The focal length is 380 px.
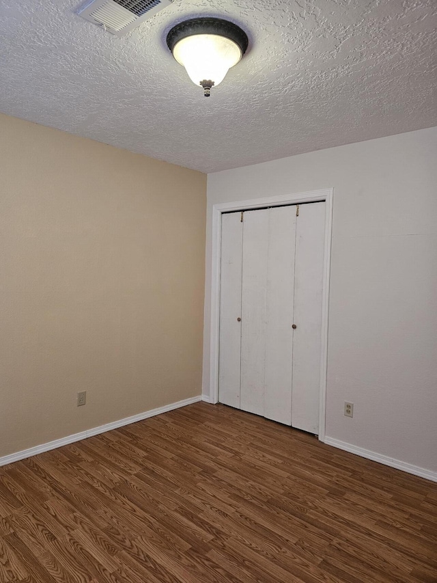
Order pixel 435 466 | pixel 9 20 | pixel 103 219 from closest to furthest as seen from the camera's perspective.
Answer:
1. pixel 9 20
2. pixel 435 466
3. pixel 103 219

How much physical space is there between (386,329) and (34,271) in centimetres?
278

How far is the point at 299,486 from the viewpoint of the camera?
2.63 metres

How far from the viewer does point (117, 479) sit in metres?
2.65

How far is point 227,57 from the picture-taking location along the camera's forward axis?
1.79 metres

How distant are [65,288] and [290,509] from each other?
91.5 inches

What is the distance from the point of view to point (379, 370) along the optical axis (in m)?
3.02

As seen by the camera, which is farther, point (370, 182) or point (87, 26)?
point (370, 182)

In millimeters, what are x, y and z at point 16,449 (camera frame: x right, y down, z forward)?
(-1533, 1198, 2891)

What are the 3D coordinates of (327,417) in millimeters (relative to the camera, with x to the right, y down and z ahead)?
(949, 1101, 3314)

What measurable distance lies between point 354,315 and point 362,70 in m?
1.82

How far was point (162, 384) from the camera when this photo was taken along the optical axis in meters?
3.94

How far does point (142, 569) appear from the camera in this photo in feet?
6.10

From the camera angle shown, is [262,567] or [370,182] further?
[370,182]

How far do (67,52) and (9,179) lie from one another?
1.22m

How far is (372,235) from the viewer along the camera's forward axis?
3043mm

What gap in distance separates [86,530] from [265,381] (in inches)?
84.5

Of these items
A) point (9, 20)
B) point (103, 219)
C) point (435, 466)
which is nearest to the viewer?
point (9, 20)

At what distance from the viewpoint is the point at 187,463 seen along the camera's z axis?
291cm

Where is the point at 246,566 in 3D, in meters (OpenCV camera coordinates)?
(0.14, 1.37, 1.89)

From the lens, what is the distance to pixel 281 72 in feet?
6.75

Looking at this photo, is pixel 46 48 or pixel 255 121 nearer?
pixel 46 48

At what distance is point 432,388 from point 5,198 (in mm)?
3398
